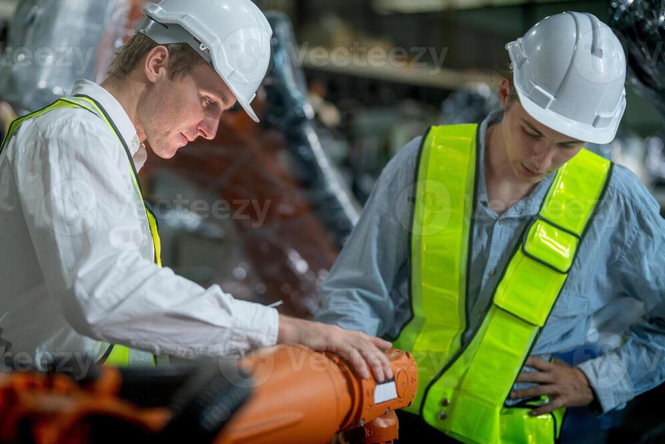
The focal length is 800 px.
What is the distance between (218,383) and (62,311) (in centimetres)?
40

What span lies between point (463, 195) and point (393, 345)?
424 mm

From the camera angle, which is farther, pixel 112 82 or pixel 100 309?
pixel 112 82

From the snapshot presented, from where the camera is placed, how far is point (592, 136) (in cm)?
180

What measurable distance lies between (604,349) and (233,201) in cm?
210

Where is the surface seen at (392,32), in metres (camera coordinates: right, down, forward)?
(1.14, -3.61, 15.44)

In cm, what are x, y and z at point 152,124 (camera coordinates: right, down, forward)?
(-37, -20, 166)

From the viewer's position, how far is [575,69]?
70.4 inches

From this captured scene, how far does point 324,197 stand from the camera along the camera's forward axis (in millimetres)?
3945

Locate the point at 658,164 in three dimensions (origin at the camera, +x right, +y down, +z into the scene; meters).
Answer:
(3.88, -0.69, 9.79)

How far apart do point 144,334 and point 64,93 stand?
2018 mm

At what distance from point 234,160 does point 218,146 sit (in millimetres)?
118

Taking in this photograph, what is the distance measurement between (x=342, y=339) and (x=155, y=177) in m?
5.22

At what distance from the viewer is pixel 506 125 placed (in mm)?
1932

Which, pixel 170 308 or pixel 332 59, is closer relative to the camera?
pixel 170 308

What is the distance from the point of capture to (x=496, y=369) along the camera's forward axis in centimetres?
192

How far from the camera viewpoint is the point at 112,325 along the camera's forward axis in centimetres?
132

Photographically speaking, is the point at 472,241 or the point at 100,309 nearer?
the point at 100,309

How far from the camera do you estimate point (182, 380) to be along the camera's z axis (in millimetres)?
1309

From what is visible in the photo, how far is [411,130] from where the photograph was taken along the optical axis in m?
11.6

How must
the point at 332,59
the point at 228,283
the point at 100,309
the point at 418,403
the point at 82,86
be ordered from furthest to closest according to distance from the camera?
the point at 332,59
the point at 228,283
the point at 418,403
the point at 82,86
the point at 100,309

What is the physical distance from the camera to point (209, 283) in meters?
5.33

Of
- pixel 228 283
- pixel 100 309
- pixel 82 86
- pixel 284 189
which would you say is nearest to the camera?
pixel 100 309
